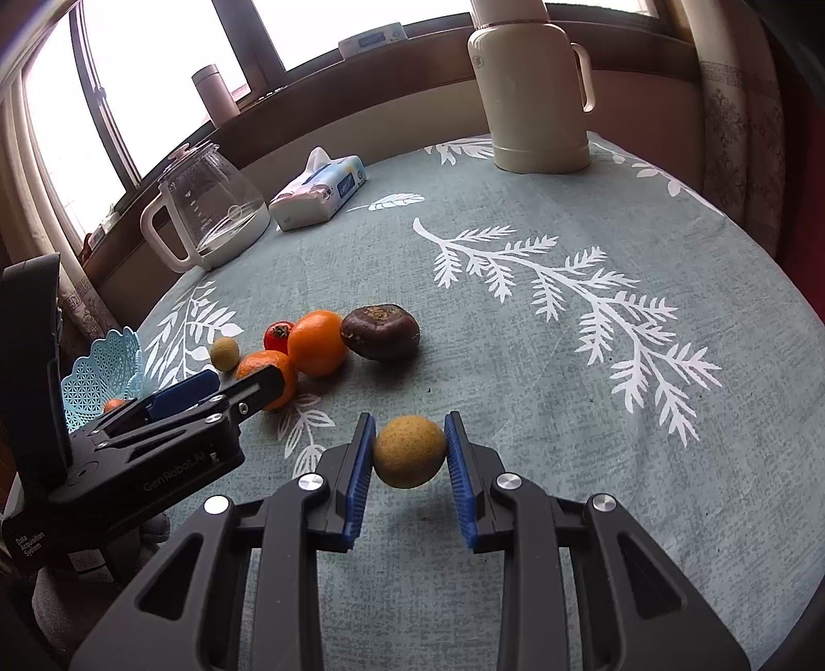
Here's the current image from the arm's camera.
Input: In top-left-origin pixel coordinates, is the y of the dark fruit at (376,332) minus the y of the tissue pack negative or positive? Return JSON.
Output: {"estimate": "positive"}
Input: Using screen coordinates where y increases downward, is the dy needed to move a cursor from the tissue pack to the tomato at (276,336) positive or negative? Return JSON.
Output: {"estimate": "positive"}
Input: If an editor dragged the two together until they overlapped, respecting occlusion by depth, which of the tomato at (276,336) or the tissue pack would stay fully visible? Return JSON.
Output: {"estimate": "the tomato"}
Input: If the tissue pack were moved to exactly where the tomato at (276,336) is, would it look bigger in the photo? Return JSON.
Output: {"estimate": "yes"}
